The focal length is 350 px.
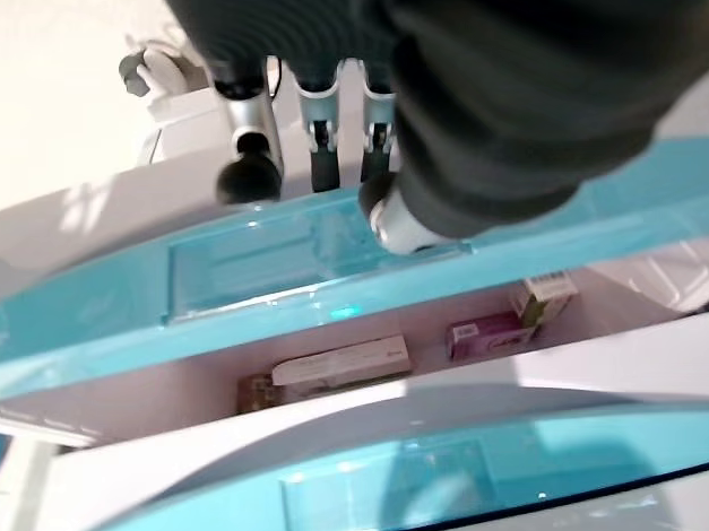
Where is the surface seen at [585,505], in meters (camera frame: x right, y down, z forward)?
(0.090, 0.094, 0.133)

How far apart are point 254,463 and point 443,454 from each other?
9.3cm

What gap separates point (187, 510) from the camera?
0.159 metres

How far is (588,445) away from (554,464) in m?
0.017

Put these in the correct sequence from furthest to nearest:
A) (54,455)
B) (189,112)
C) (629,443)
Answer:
1. (189,112)
2. (54,455)
3. (629,443)

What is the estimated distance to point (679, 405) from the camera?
0.489ft

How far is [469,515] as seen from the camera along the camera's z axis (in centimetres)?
13.7

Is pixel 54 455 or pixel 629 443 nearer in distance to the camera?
pixel 629 443

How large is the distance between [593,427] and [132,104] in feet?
2.832

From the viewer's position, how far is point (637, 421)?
14.5cm

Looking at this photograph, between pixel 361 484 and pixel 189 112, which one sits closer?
pixel 361 484

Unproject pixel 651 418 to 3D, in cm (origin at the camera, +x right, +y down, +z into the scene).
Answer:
(12.4, 6.4, 14.5)

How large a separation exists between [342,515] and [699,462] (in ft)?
0.473

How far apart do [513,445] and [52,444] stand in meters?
0.273

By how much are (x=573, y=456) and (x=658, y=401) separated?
0.158ft

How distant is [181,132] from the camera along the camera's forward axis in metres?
0.500

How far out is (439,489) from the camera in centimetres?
14.4

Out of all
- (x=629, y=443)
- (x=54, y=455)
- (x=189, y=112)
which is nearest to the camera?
(x=629, y=443)

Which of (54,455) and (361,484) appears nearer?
(361,484)

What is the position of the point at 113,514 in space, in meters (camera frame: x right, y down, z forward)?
(-0.124, 0.128, 0.170)

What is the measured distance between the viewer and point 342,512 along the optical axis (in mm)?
146

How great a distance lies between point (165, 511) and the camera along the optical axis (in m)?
0.160

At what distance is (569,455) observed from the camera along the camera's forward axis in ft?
0.468
